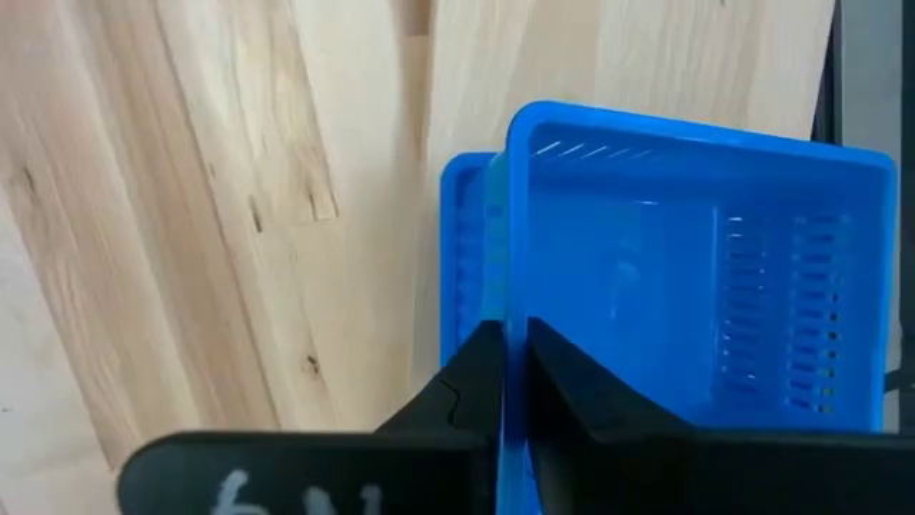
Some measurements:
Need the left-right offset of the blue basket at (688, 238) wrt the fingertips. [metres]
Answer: right by 0.092 metres
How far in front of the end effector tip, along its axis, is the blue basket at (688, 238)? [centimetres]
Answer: 10.1 centimetres
